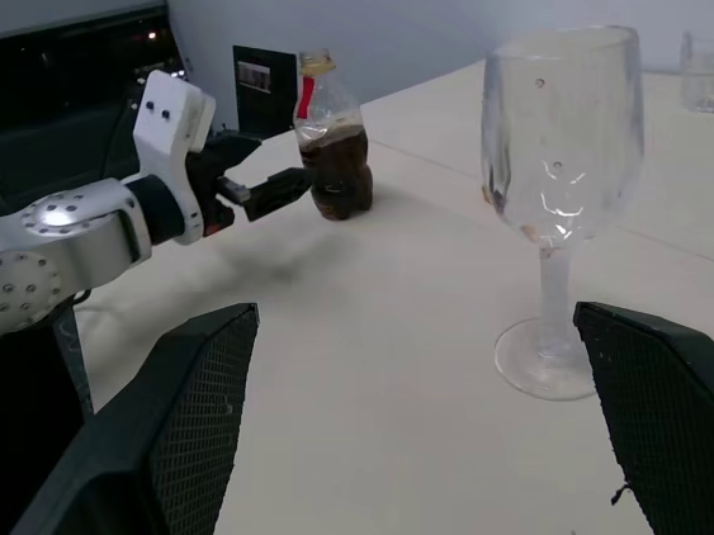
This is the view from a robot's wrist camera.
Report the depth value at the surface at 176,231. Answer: 14.6 inches
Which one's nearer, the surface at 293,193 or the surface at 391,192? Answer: The surface at 293,193
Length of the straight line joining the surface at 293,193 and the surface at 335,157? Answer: 2.4 inches
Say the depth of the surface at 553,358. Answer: 11.8 inches
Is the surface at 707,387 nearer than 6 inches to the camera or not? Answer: Yes
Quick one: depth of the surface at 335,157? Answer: 18.1 inches
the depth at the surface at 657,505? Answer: 2.9 inches
